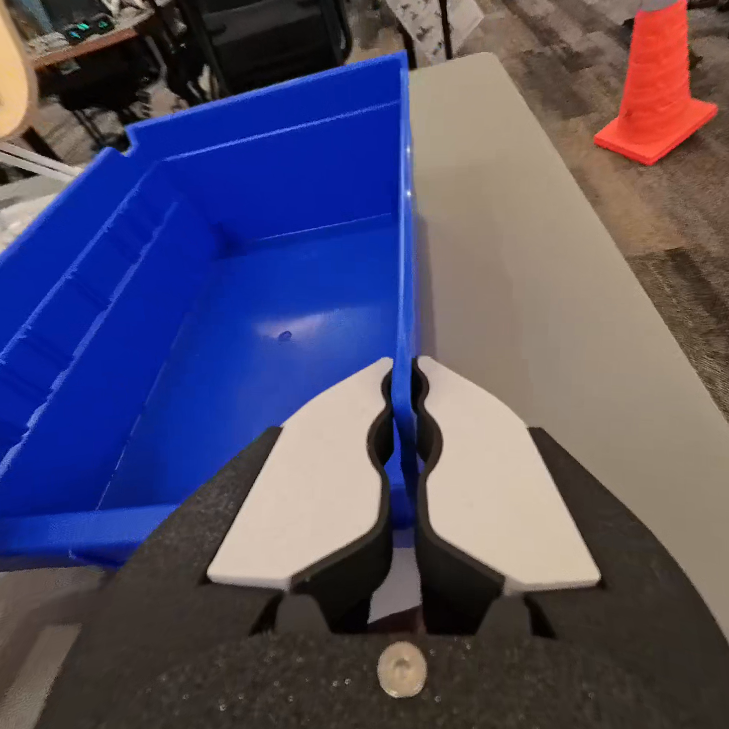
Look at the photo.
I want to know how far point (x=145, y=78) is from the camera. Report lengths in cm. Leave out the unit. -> 263.6
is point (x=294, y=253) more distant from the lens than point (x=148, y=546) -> Yes.
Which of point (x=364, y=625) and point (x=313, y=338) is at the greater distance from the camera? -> point (x=313, y=338)
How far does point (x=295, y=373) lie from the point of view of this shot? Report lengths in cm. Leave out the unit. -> 25.8
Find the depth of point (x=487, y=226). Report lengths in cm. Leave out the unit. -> 30.2
